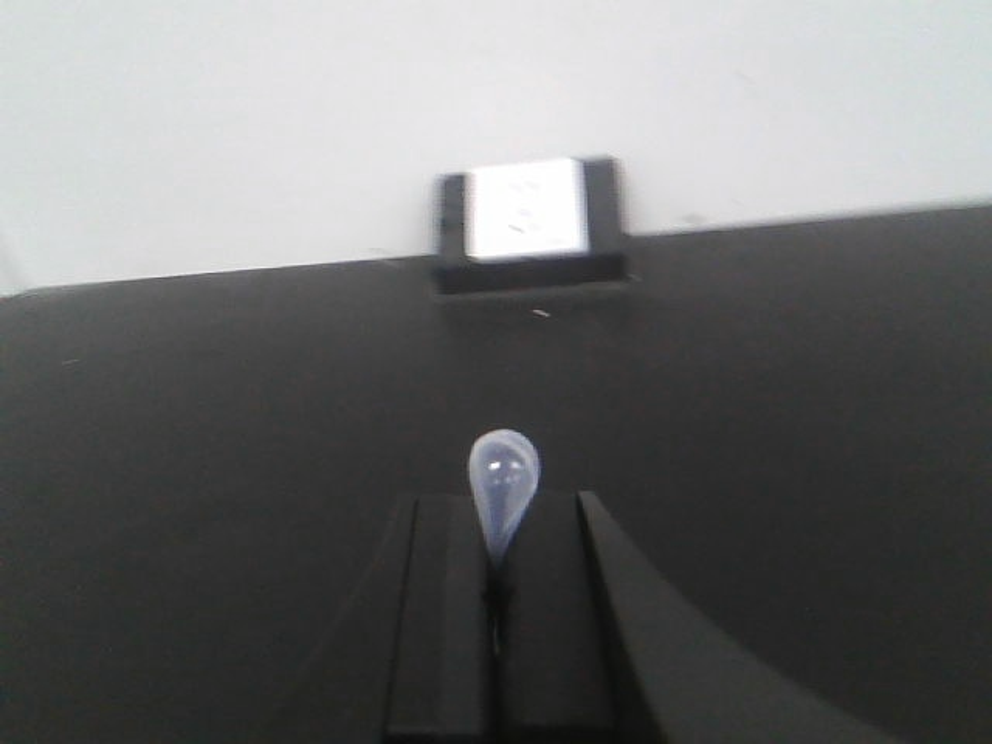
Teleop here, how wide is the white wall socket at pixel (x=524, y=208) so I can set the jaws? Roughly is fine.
It's about 4in across.
